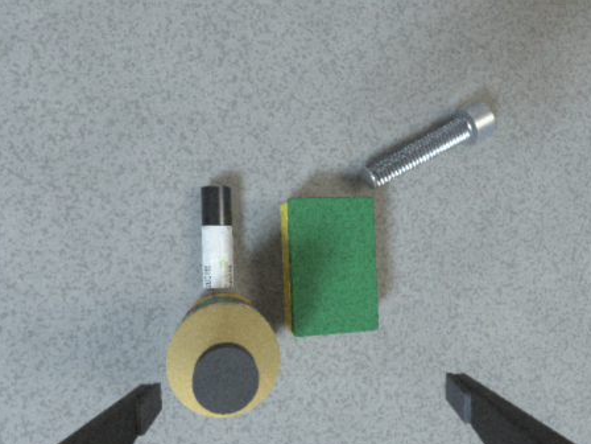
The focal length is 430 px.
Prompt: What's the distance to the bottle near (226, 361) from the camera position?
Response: 0.193 m

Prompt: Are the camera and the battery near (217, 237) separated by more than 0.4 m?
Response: no

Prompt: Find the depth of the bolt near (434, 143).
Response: 0.328 m

